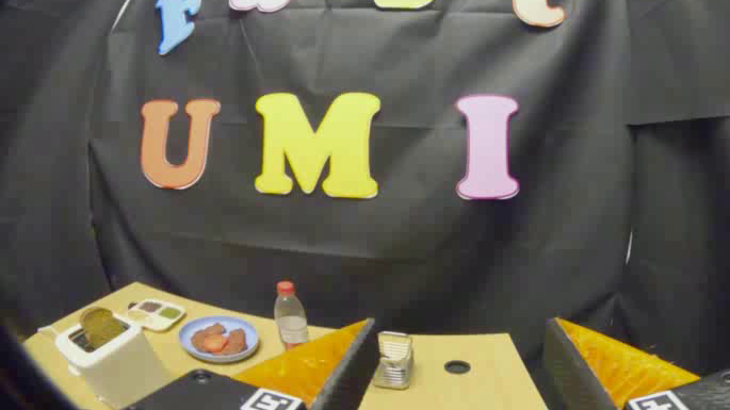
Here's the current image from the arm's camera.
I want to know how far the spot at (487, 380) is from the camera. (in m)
About 0.58 m

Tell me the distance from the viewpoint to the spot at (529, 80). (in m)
About 0.78 m

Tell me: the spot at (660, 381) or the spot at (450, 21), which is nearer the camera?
The spot at (660, 381)

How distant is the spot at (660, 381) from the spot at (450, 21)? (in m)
About 1.02 m

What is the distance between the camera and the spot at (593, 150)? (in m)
About 0.76 m

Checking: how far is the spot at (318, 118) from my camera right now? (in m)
About 0.93 m

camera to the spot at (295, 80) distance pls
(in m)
About 0.92 m

